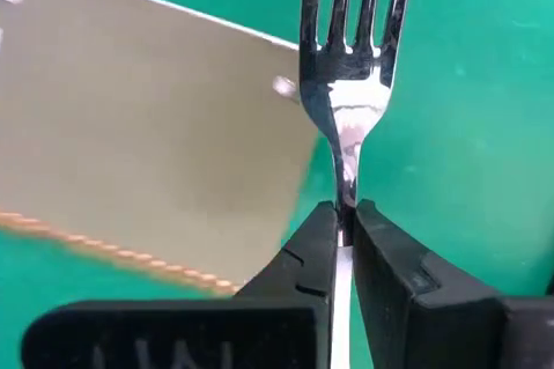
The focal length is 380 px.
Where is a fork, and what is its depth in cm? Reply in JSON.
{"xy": [347, 73], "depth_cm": 10.2}
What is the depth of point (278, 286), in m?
0.061
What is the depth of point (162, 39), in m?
0.144
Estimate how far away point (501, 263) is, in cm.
16.7
